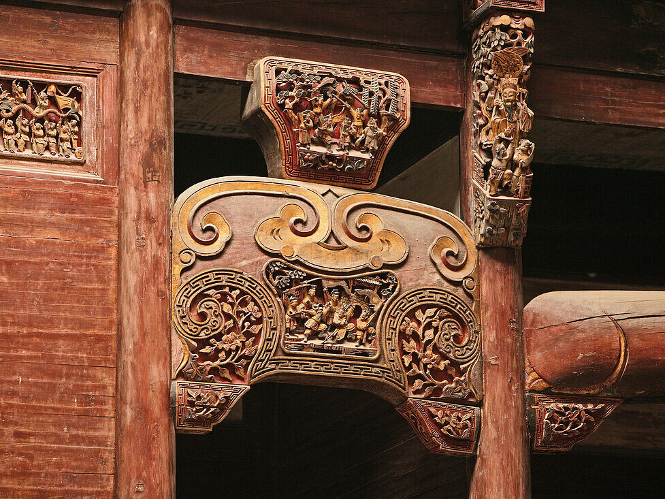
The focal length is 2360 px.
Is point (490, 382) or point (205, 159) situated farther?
point (205, 159)

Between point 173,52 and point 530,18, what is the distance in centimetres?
195

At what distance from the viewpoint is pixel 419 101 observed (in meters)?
12.5

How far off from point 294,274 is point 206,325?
614 millimetres

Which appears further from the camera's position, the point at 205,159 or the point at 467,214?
the point at 205,159

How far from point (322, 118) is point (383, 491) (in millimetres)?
2817

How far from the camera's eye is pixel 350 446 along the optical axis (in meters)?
14.3

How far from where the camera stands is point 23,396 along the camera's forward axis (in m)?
10.5

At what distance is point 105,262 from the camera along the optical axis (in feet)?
36.2

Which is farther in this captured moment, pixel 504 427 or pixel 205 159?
pixel 205 159

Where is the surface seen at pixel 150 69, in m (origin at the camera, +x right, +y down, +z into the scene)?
(-0.88, -0.87, 11.37)

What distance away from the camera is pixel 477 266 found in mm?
12235

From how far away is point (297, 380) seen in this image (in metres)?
11.4

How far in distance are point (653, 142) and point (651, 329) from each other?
3.41 metres

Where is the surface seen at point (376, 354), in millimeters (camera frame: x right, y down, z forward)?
(213, 512, 11516)

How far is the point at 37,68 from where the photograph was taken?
36.6 feet

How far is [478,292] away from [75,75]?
240 centimetres

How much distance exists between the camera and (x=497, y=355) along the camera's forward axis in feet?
39.3

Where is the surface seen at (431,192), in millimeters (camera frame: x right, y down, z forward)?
(620, -359, 14821)

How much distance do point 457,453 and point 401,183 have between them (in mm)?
4030

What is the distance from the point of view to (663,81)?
44.0ft
